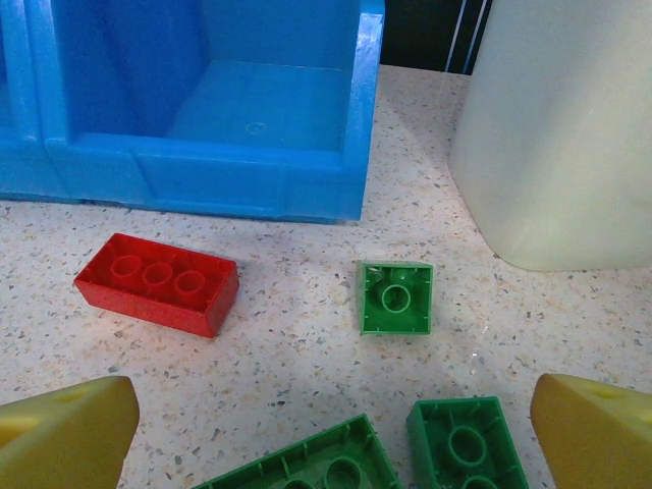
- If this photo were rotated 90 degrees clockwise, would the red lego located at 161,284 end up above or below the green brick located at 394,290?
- Above
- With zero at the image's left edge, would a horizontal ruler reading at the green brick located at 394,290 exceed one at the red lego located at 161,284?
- Yes
